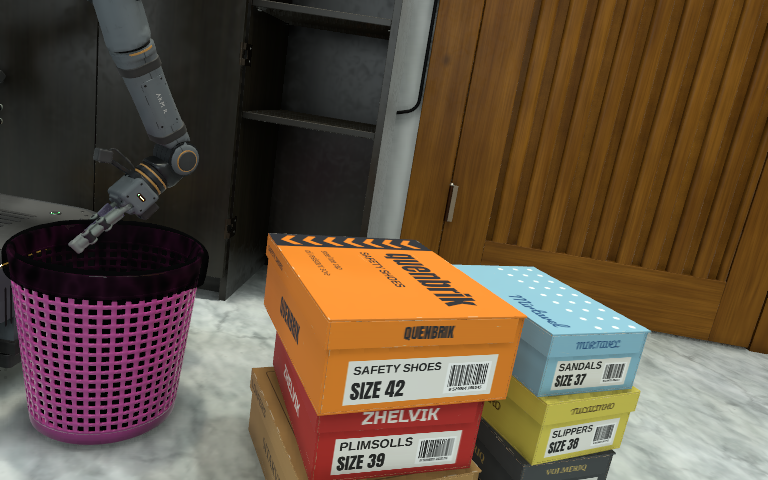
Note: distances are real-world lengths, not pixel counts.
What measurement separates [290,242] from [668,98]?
1251 mm

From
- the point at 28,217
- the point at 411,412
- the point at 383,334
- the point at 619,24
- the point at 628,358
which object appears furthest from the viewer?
the point at 619,24

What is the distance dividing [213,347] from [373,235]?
56.3 cm

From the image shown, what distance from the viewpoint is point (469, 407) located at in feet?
2.391

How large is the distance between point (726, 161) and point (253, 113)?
132.0 cm

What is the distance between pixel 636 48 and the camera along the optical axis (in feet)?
5.156

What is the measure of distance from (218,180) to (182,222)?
147mm

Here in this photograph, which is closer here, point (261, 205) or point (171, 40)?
point (171, 40)

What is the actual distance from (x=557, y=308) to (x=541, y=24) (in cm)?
99.9

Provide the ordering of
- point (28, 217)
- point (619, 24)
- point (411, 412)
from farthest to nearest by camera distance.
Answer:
point (619, 24)
point (28, 217)
point (411, 412)

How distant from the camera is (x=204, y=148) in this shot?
1.360 m

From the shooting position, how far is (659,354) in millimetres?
1583

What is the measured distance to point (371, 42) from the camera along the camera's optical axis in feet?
5.272

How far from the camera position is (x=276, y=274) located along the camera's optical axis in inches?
33.21

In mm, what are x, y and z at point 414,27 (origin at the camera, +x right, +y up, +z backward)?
(87, 606, -1607)

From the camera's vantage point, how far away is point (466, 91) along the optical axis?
162.3 cm

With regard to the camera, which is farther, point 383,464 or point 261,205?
point 261,205

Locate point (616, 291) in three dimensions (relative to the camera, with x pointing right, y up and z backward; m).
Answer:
(0.711, -0.158, -1.724)

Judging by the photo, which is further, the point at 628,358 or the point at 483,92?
the point at 483,92

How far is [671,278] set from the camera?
5.572 ft

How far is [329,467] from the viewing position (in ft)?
2.258

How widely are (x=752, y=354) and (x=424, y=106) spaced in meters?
1.236

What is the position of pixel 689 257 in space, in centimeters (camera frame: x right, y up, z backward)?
(91.8, -5.3, -169.4)
